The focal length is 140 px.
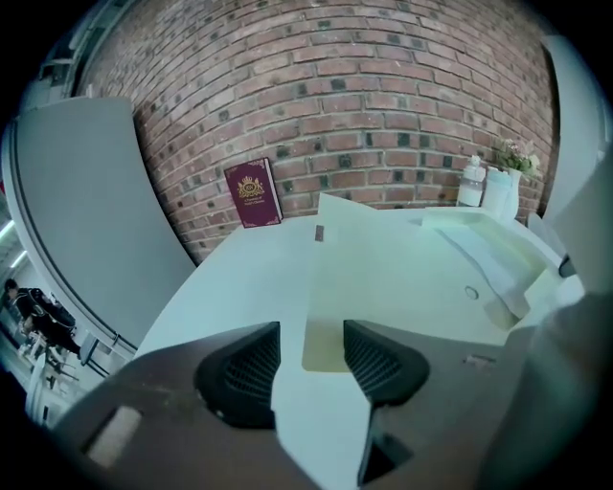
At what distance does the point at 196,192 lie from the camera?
0.48m

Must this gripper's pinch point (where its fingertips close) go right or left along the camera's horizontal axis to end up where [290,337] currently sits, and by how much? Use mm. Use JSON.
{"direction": "left", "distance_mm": 35}

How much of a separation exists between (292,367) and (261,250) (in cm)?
28.5

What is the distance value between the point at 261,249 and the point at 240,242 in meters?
0.10

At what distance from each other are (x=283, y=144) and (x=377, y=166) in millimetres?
298

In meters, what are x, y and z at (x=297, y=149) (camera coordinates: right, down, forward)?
(-0.038, -0.300, 0.387)

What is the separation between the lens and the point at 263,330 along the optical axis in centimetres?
7.7

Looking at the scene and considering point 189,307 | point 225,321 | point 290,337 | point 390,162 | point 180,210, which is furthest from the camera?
point 180,210

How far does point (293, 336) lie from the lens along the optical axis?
0.18 metres

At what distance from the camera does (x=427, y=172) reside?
1.215 feet

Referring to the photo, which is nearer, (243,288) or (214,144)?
(243,288)

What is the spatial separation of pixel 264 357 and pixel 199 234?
29.75 inches

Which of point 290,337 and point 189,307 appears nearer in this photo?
point 290,337

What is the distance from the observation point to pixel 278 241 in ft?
1.29

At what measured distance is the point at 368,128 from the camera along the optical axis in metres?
0.33

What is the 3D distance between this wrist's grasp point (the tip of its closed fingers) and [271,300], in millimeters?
152

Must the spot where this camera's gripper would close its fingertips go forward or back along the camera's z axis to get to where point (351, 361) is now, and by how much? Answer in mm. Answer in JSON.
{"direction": "back", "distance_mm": 31}

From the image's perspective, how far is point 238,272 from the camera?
31.0cm

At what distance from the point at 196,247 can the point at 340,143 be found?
81.6 cm

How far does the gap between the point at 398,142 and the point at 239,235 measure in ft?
1.95

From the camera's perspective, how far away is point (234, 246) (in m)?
0.41

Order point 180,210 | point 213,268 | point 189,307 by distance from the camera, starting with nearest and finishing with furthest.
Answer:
1. point 189,307
2. point 213,268
3. point 180,210

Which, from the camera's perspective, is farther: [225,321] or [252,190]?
[252,190]

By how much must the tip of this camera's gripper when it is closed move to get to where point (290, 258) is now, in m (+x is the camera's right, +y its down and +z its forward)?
(-0.052, -0.030, 0.216)

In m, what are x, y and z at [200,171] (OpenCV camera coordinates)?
(-0.416, -0.293, 0.434)

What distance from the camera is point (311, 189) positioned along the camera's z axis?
0.46 metres

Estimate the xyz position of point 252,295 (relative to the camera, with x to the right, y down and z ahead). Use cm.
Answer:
(-10.7, 8.7, 25.2)
